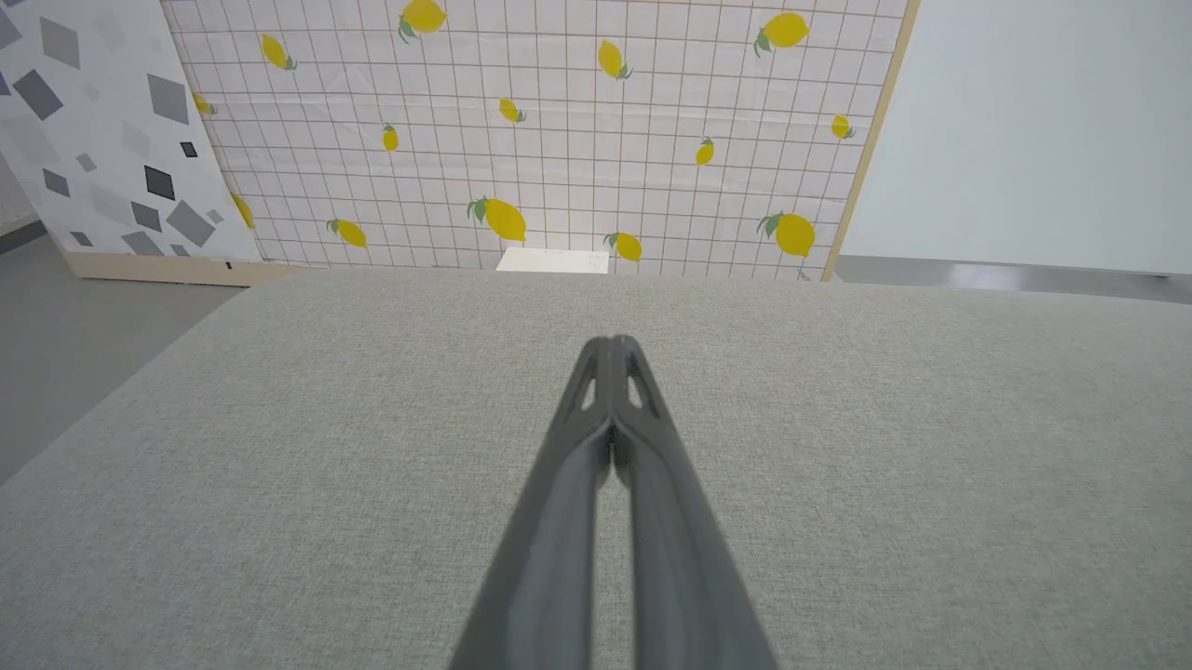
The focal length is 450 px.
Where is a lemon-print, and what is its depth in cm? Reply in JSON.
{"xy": [507, 221], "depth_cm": 95.4}
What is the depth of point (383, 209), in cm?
95.7
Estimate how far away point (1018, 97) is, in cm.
89.1
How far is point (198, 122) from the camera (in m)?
0.87
